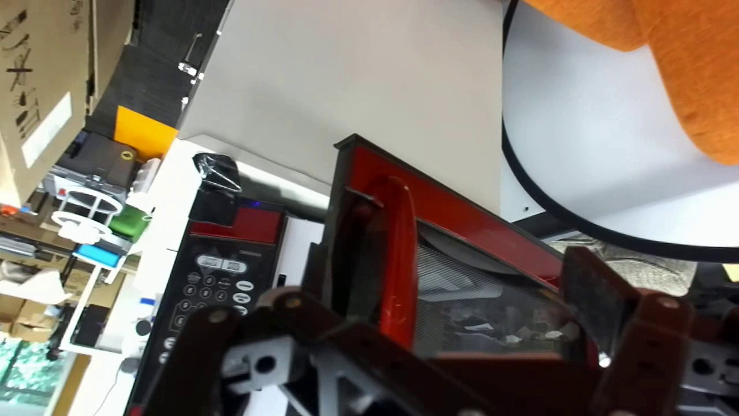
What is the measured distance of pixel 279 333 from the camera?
111mm

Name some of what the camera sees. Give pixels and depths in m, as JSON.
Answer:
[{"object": "curved red handle", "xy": [401, 260], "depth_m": 0.281}, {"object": "red microwave", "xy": [225, 274], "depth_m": 0.448}, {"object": "glossy black scrap", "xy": [216, 182], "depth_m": 0.475}]

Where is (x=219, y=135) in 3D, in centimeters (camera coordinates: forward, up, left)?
(46.2, 8.2, 16.3)

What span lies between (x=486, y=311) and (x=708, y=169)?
0.503 m

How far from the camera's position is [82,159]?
2532mm

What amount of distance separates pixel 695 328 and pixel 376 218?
221 millimetres

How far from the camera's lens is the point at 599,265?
139 mm

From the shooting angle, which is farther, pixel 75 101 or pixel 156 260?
pixel 75 101

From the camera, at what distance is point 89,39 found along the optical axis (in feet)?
3.800

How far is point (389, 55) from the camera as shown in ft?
2.153

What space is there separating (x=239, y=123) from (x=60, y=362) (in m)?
4.778

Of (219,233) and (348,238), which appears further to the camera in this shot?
(219,233)

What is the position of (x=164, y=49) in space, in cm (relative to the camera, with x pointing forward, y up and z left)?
(220.0, 83.2, 106.1)

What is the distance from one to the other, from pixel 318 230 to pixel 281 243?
0.171ft

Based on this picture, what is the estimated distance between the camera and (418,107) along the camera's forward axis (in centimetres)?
65.4

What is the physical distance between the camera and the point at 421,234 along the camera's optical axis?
357 millimetres

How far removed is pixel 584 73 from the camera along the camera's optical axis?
0.933 meters

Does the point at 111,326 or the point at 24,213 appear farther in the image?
the point at 111,326
